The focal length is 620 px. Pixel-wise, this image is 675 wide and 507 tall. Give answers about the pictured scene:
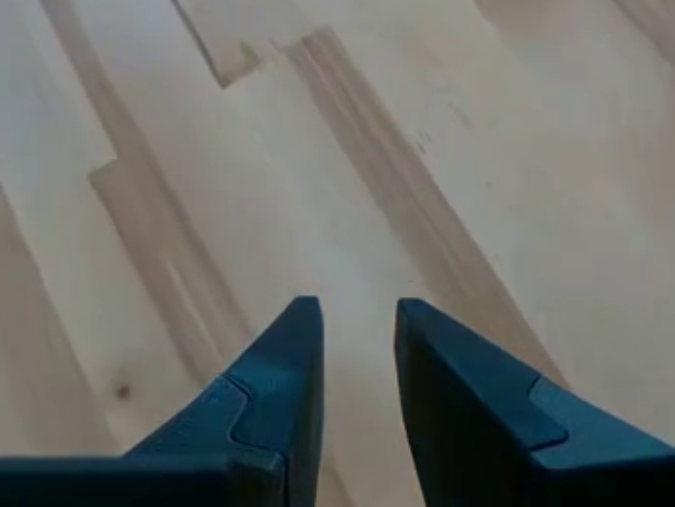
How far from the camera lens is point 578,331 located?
0.188 metres

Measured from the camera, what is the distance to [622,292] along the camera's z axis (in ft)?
0.617

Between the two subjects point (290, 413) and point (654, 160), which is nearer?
point (290, 413)

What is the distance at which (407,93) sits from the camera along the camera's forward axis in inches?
8.13

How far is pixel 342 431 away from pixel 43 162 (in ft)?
0.464

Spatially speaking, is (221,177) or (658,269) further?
(221,177)

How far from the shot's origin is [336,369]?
7.73 inches

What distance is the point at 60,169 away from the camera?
221 mm

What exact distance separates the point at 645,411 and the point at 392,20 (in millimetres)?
145

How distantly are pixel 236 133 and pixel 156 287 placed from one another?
0.192ft

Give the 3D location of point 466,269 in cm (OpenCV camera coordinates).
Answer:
(4.0, 0.5, 19.5)

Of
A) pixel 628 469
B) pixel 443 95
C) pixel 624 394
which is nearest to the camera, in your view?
pixel 628 469

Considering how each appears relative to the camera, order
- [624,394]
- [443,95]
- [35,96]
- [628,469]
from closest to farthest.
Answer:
[628,469] → [624,394] → [443,95] → [35,96]

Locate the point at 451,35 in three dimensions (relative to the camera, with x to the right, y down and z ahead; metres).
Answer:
(0.038, -0.072, 0.207)

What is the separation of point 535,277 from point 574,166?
3.7cm

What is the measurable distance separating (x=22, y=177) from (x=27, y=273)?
3.5 cm

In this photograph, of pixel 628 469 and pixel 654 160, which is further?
pixel 654 160

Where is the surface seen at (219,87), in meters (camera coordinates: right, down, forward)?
(-0.041, -0.058, 0.216)

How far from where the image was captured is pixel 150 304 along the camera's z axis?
0.683 ft

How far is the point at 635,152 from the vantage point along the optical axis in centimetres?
19.3

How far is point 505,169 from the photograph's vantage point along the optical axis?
198 millimetres

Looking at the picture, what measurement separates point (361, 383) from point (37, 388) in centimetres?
10.9

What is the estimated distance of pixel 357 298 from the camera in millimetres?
199
